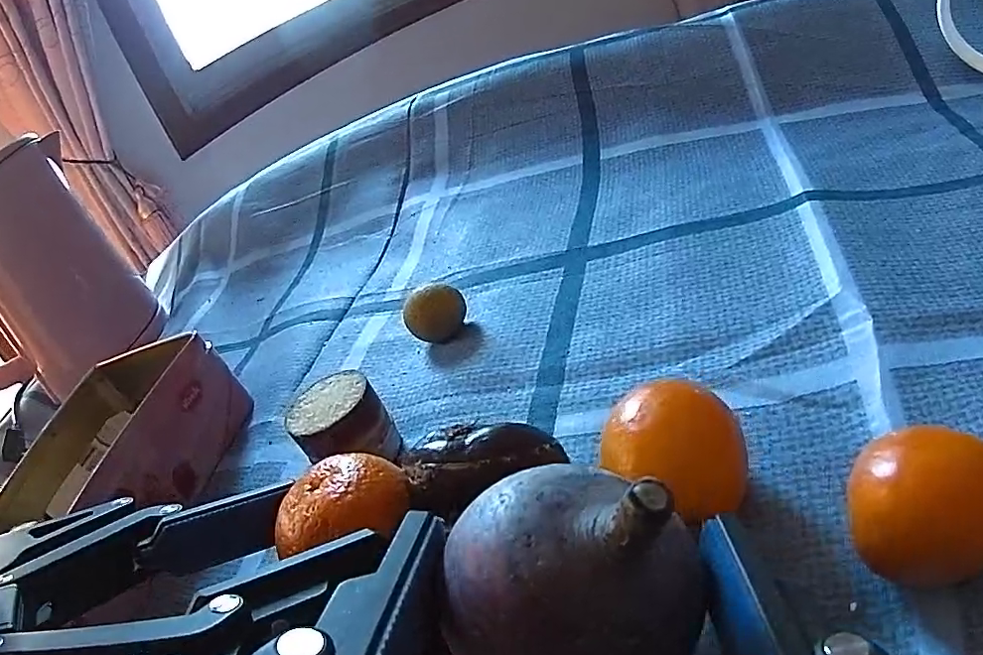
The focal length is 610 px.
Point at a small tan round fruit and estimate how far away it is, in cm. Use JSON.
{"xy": [432, 315], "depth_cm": 25.3}
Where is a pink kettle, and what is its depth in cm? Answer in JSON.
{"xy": [84, 324], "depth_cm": 39.2}
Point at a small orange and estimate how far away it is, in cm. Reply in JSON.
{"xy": [934, 498], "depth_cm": 9.9}
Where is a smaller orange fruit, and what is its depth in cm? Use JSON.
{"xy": [344, 493], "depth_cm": 15.3}
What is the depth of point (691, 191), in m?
0.280
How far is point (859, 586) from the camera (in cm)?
11.9
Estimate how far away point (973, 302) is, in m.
0.166
